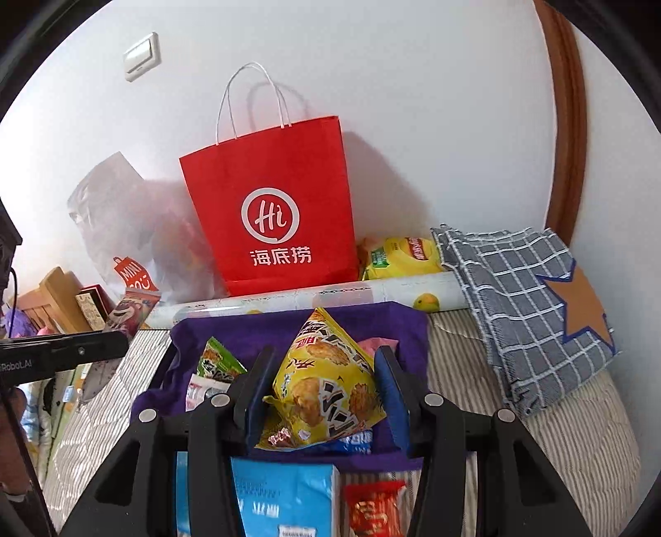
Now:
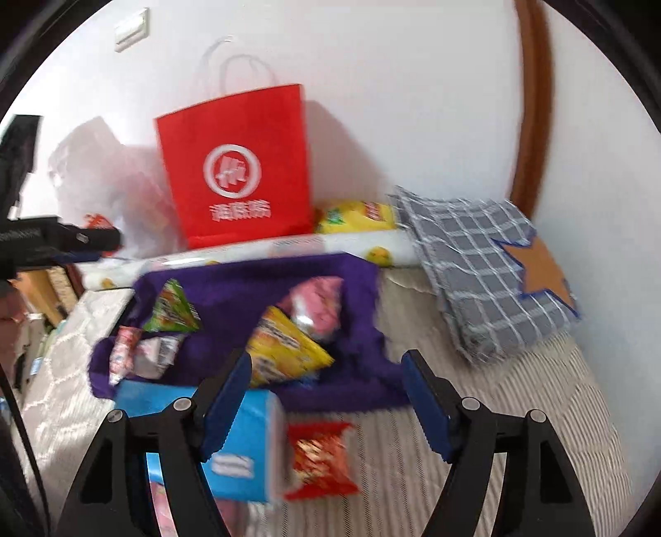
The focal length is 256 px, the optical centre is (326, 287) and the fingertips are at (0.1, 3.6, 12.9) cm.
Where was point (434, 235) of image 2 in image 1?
[483, 281]
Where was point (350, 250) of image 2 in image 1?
[397, 298]
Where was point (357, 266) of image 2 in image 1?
[404, 315]
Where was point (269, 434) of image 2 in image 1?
[333, 506]
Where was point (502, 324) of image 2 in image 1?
[546, 373]
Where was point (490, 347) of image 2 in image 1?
[533, 398]
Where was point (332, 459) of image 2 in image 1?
[385, 517]
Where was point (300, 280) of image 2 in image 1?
[347, 330]
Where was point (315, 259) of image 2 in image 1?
[362, 309]
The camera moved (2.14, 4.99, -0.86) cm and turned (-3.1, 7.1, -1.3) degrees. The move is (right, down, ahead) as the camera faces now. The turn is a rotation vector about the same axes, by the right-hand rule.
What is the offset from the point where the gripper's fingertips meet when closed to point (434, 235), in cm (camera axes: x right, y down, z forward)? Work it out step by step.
Same point in image 1: (483, 281)
Lens distortion: too large to triangulate
Estimated depth ≈ 31.3 cm
Right of the camera ≈ 14.4 cm
Down from the camera ≈ -6.9 cm
Offset = (right, down, depth) - fingertips = (14.4, -6.9, 31.3) - (0.1, 3.6, 12.9) = (14.3, -10.5, 18.4) cm
Between the fingers? no
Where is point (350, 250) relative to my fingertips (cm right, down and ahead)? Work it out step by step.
Same point in image 1: (397, 298)
Lens distortion: small
Without the rotation = (397, 298) rotated by (3.1, -7.1, 1.3) degrees = (364, 285)
Shift in y = 285 - 250 = 35 px
Pixels from centre = 285 - 287 = -2 px
Depth = (focal length * move down - pixels from centre * move ahead) / shift = (256 * 4.99 - (-2) * (-0.86)) / 35 = (1277.44 - 1.72) / 35 = 1275.72 / 35 = 36.4 cm
Right of the camera = (x - centre x) * depth / focal length = (350 - 326) * 36.4 / 256 = 3.4 cm
Down from the camera = (y - centre y) * depth / focal length = (250 - 287) * 36.4 / 256 = -5.3 cm
Offset = (right, down, depth) - fingertips = (3.4, -5.3, 36.4) - (0.1, 3.6, 12.9) = (3.3, -8.9, 23.5) cm
Between the fingers? no
